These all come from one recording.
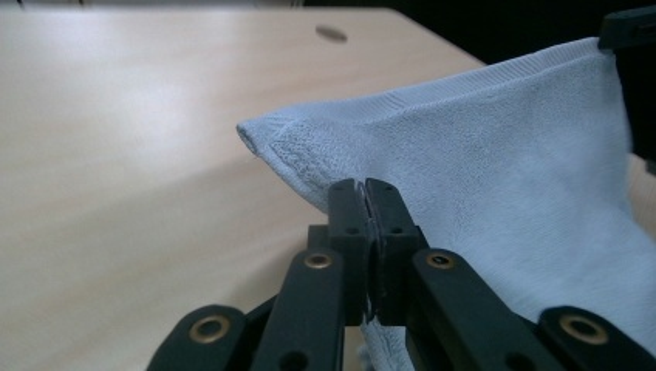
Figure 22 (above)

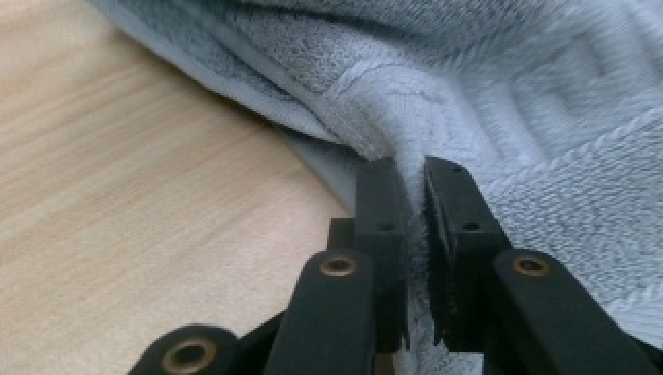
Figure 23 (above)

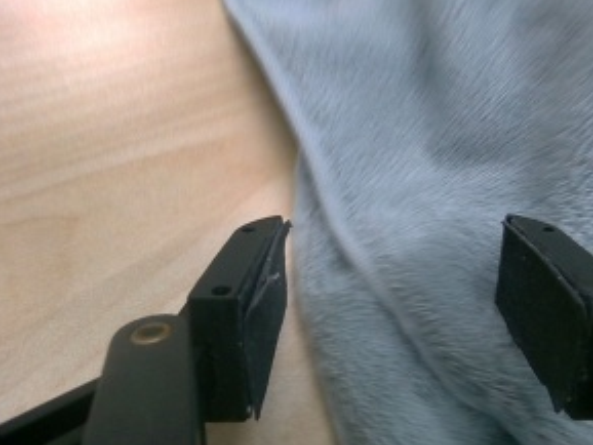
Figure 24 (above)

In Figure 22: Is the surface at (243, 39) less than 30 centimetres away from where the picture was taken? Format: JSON {"value": false}
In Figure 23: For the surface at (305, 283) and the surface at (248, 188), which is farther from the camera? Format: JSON {"value": "surface at (248, 188)"}
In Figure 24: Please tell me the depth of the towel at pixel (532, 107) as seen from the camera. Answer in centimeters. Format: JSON {"value_cm": 13.2}
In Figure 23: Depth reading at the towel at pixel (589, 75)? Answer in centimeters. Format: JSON {"value_cm": 15.4}
